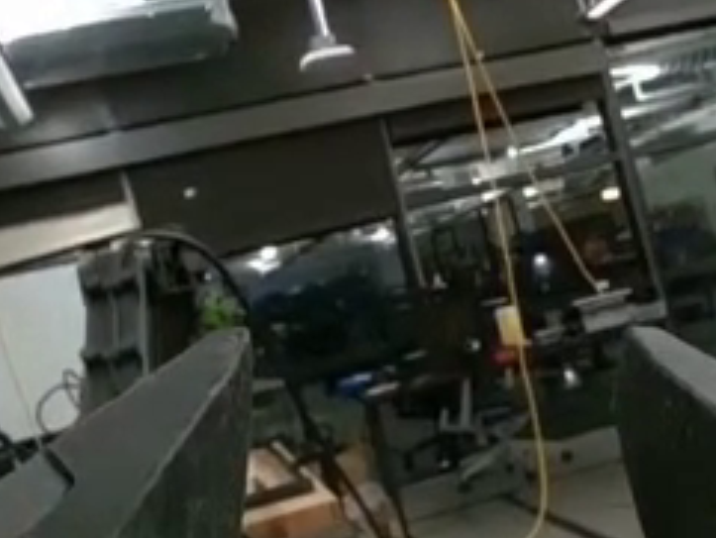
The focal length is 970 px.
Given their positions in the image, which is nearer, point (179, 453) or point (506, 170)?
point (179, 453)

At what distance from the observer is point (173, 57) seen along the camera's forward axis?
16.739 feet

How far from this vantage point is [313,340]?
4923 mm

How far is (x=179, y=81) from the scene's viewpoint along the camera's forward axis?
511.0cm

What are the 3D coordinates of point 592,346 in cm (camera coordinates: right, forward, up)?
(116.4, 484.8, -37.9)

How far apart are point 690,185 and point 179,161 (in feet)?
9.04

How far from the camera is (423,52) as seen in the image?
5238 millimetres

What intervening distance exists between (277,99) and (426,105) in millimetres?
795

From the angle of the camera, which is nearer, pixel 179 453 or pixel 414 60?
pixel 179 453

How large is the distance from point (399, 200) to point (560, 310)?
100.5 centimetres

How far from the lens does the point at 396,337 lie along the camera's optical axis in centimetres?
491.6

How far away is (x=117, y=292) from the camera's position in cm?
60.9

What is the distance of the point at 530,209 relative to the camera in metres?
5.16

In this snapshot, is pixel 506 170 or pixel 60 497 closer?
pixel 60 497

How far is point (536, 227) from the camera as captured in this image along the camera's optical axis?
5.15m

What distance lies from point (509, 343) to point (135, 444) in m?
4.77

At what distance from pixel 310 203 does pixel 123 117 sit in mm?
1079

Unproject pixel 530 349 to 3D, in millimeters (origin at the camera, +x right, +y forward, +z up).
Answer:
(840, 4773, -387)

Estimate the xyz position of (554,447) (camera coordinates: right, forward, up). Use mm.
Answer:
(989, 4951, -895)

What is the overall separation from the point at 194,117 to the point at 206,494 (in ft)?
16.89

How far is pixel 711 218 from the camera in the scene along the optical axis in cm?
526.7
